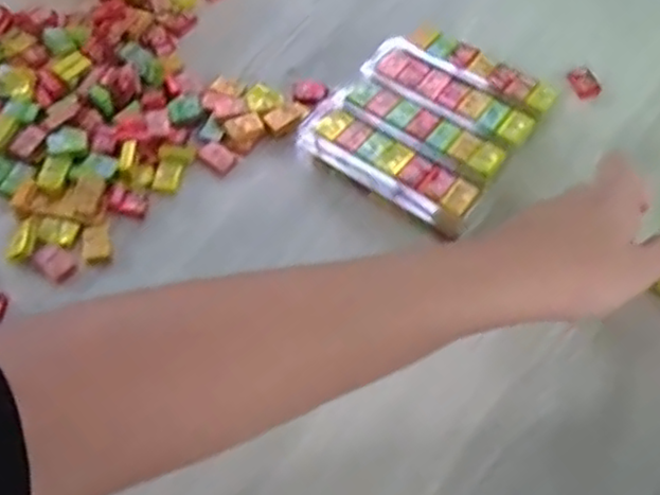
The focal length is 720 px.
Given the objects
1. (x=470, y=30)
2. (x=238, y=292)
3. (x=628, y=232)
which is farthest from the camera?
(x=470, y=30)

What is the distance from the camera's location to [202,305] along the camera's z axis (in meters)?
0.33

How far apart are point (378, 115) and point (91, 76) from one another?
8.81 inches

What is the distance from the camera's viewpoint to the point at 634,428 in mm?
421

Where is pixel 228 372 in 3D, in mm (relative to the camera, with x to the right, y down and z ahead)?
(-47, 58, 333)

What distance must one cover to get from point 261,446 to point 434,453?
9.9 centimetres

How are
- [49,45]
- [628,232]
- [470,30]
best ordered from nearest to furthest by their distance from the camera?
[628,232]
[49,45]
[470,30]

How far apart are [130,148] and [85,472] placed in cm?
25.9

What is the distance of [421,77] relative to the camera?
0.54 m

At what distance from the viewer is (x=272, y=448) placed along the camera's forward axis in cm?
40.6

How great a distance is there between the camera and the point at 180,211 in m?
0.51

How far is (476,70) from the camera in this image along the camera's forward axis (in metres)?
0.54

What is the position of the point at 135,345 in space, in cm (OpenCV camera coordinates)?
(-8.7, 4.3, 32.0)

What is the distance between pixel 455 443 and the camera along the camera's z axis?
412 millimetres

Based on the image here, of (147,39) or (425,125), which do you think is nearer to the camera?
(425,125)

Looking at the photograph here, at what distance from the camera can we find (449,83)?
532 millimetres

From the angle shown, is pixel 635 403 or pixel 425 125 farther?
pixel 425 125

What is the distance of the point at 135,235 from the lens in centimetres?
50.0

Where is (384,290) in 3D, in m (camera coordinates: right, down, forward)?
(0.026, 0.021, 0.343)

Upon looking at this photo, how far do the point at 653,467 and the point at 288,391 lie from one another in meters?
0.22

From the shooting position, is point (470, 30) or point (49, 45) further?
point (470, 30)

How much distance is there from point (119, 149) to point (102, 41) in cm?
10.9

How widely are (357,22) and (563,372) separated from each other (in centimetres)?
35.2
